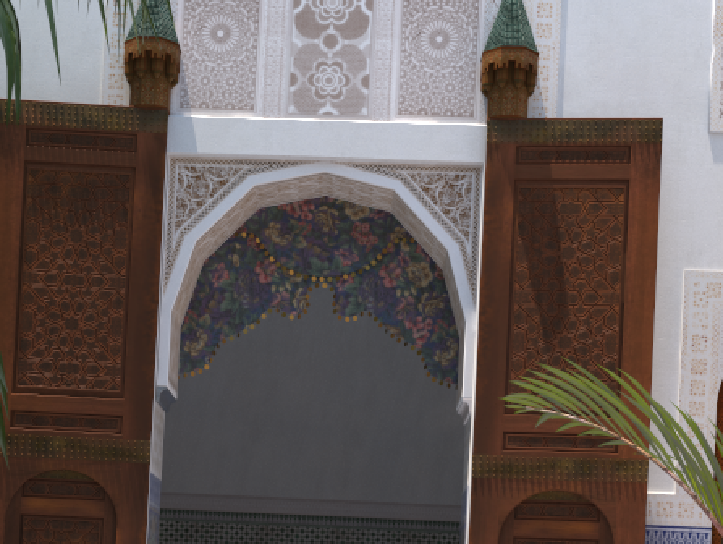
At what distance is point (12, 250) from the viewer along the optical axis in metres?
4.86

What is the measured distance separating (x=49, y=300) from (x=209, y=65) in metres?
0.99

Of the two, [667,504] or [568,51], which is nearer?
[667,504]

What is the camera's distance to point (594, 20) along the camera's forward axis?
5.20 metres

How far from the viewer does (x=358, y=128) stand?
508 cm

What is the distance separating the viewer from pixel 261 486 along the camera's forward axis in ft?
24.7

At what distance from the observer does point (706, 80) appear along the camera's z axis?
16.9ft

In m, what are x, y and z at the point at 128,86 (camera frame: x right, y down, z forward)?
(-0.81, -0.62, 5.13)

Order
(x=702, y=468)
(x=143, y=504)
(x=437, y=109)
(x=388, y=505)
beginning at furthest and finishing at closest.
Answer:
(x=388, y=505)
(x=437, y=109)
(x=143, y=504)
(x=702, y=468)

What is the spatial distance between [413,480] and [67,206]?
126 inches

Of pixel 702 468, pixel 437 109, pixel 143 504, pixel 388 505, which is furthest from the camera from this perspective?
pixel 388 505

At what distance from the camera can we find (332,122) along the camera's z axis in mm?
5084

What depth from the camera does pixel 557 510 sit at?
15.4 ft

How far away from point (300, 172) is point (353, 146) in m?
0.20

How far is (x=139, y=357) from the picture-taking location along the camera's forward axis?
4.81 m

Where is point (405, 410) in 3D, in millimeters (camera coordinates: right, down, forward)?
(237, 730, 7646)

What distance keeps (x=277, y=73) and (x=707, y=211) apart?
5.04 ft

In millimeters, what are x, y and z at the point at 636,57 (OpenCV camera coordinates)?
(927, -699, 5164)

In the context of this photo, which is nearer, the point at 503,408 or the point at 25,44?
the point at 503,408

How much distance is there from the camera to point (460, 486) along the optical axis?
24.7ft

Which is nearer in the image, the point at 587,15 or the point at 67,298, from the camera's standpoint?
the point at 67,298

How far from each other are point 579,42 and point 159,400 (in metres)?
1.88

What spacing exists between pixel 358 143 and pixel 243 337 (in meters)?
2.85
